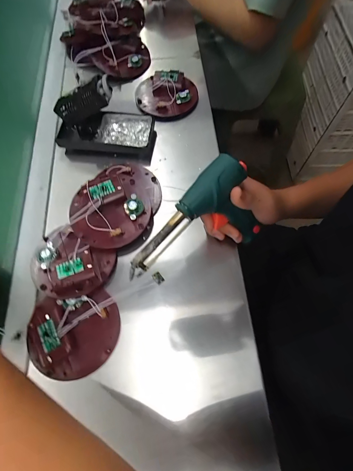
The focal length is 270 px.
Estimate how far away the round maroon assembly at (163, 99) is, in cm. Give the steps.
Opposite edges: (134, 95), (198, 95)
Real size ≈ 12.6 cm
Size in the image = 198 - 134 = 64 px
Depth = focal length · real size / size in the image = 270 · 12.6 / 64 = 53.2 cm
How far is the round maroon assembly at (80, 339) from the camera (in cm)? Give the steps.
Opposite edges: (26, 335), (119, 335)
Real size ≈ 12.1 cm
Size in the image = 119 - 26 = 93 px
Depth = focal length · real size / size in the image = 270 · 12.1 / 93 = 35.1 cm
